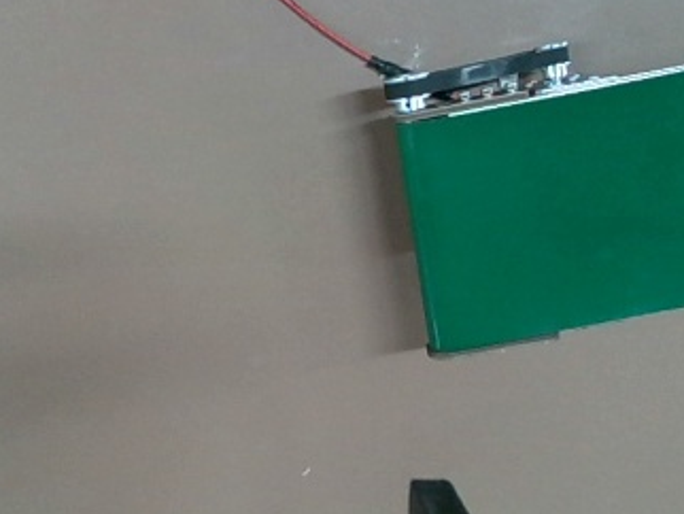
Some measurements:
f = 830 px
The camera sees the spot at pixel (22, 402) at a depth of 23.0 inches.
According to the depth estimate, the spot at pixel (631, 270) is 21.3 inches from the camera.
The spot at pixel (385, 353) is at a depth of 24.1 inches.
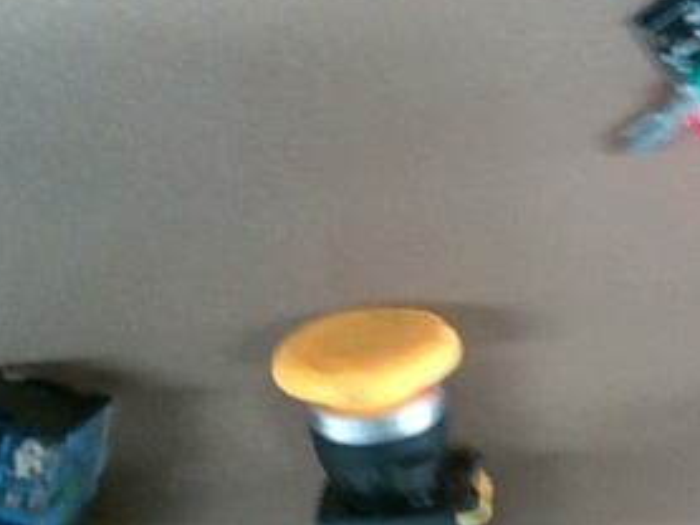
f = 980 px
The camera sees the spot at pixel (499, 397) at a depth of 8.9 inches.
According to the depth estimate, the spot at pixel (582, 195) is 8.3 inches from the camera.
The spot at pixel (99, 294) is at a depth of 9.2 inches.
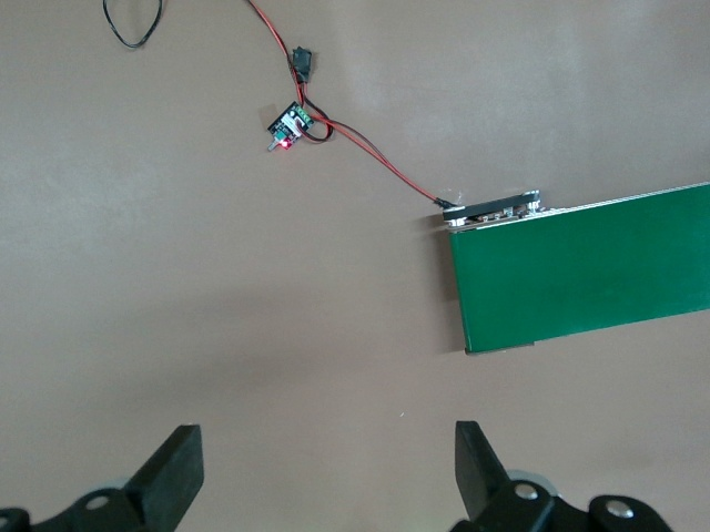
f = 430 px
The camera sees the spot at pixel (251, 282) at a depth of 22.7 inches.
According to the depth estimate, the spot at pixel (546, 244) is 19.5 inches from the camera.
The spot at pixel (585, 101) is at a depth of 21.0 inches.
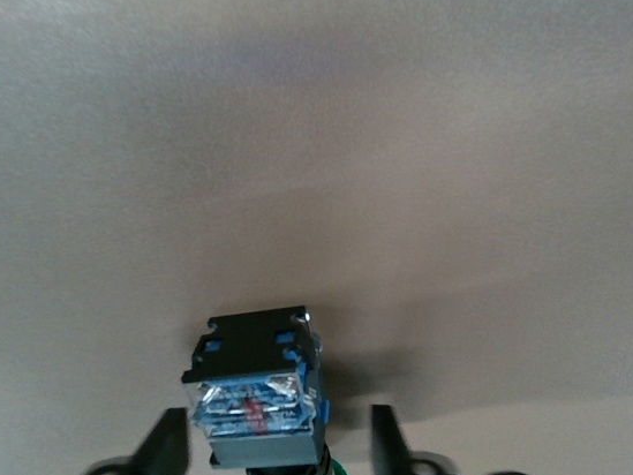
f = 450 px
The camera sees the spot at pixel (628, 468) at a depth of 6.7 inches.
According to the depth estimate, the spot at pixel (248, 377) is 4.7 inches from the camera.
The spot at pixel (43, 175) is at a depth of 4.7 inches.
